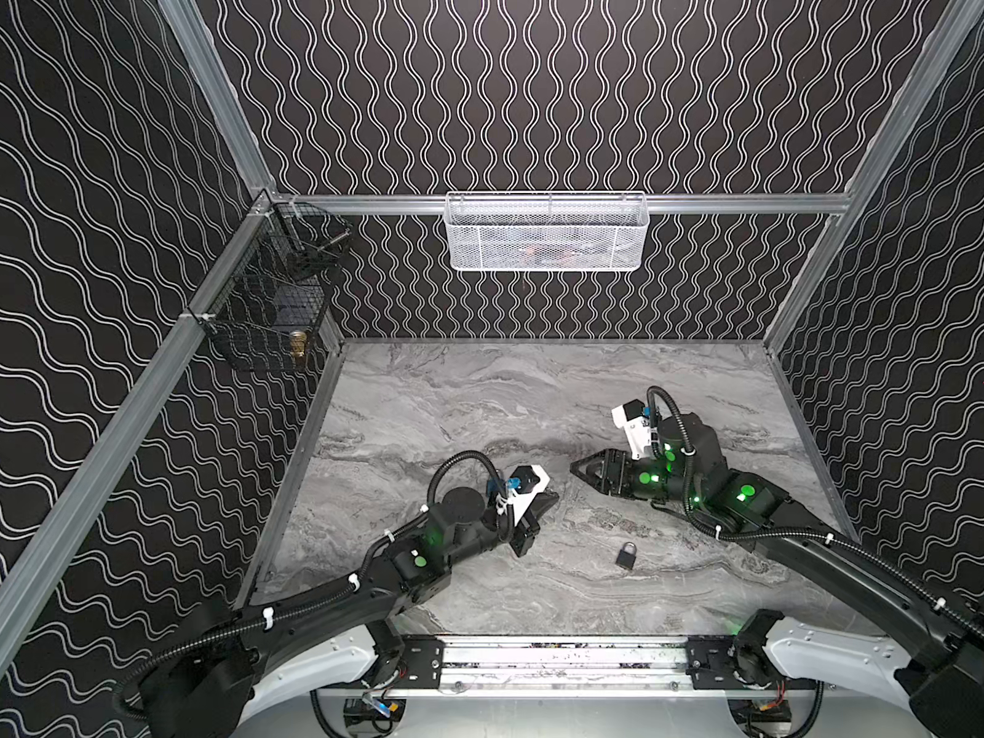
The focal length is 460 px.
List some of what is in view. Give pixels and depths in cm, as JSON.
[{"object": "aluminium base rail", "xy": [572, 666], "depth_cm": 76.9}, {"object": "white wire mesh basket", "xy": [494, 229], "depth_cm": 102.8}, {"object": "black wire basket", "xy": [281, 273], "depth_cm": 101.2}]
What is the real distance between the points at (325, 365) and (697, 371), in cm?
98.3
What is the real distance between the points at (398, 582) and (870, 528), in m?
0.899
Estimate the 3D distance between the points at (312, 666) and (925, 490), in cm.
95.4
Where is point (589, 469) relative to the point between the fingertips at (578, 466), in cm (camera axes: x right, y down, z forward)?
1.9, 0.7, 1.4
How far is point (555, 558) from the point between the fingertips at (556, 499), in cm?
18.3
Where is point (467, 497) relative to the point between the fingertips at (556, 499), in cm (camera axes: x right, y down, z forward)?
-12.7, -3.6, -14.4
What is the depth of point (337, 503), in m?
0.938
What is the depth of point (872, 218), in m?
0.910
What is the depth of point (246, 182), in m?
0.888
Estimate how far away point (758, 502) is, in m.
0.540
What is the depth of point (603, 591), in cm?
83.6
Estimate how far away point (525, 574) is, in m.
0.851
